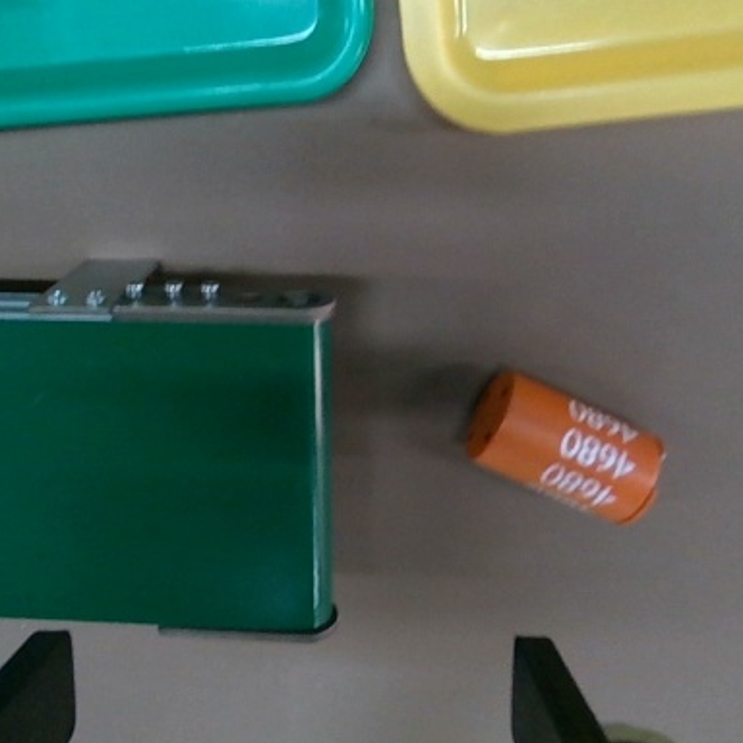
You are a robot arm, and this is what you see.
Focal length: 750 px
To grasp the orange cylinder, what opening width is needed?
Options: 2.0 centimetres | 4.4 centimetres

4.4 centimetres

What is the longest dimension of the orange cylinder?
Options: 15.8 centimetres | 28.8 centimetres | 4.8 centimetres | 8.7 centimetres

8.7 centimetres

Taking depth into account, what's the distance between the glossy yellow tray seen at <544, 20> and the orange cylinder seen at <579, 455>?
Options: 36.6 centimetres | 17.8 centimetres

17.8 centimetres

